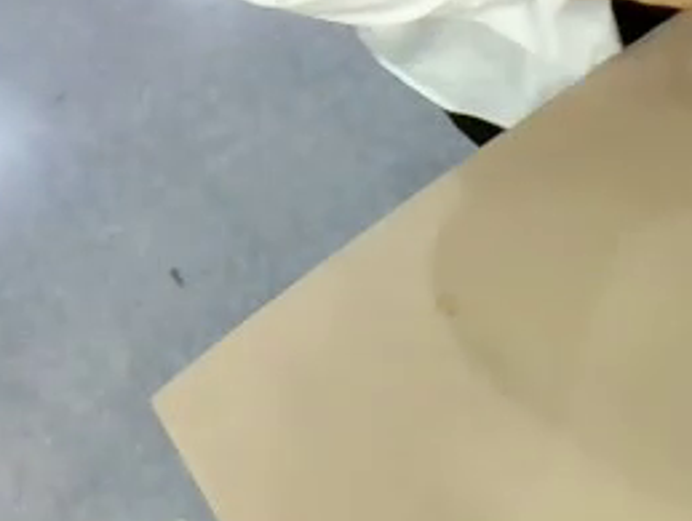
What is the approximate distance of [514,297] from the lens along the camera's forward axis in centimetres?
77.7

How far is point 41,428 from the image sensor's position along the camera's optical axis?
1.930 m

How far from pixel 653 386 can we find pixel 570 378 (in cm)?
6.5

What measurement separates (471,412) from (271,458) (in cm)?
17.1

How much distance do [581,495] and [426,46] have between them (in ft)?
1.388

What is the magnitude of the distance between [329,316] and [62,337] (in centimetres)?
131.9

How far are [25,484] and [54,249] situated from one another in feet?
1.689

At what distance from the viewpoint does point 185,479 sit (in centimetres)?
178.1

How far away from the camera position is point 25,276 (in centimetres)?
209.9

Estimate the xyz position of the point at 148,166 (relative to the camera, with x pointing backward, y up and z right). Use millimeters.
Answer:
(-2101, 207, -437)

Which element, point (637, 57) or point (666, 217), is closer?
point (666, 217)

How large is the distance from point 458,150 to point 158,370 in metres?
0.723

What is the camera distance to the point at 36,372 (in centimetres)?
198.8

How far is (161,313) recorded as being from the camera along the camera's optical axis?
6.354ft

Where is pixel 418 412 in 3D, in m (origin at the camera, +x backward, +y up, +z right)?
(-0.765, -0.121, 0.056)

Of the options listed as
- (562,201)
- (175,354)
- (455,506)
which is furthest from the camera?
(175,354)

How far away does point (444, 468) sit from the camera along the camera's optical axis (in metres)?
0.740

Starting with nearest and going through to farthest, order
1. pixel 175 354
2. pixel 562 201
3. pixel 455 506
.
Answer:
pixel 455 506
pixel 562 201
pixel 175 354

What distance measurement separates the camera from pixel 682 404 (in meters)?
0.701

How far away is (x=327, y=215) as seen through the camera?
6.246ft

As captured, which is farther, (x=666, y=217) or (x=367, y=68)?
(x=367, y=68)

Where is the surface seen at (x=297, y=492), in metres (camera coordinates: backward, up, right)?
(-0.771, -0.186, -0.042)
